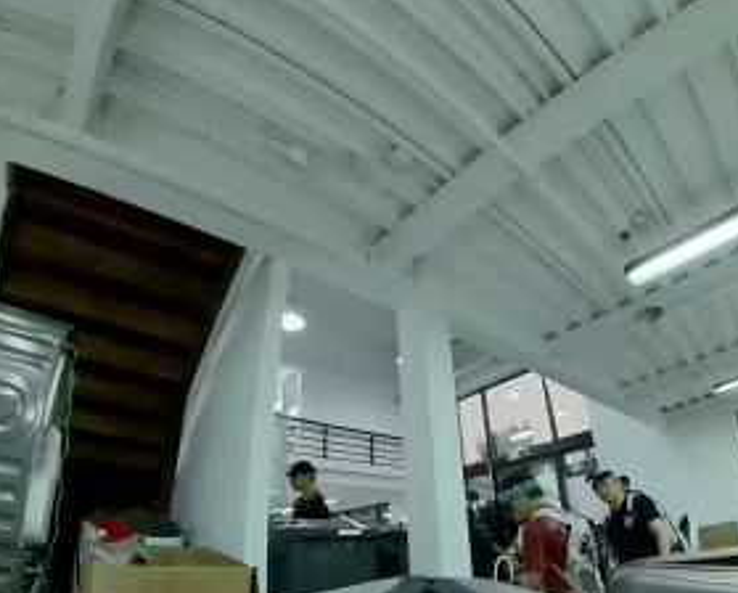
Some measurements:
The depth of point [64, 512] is 2.19 m.
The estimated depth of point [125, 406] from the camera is 2.32 m.
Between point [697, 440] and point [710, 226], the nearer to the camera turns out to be point [710, 226].
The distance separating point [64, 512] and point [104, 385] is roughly 1.01 m.
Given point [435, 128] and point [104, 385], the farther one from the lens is point [104, 385].
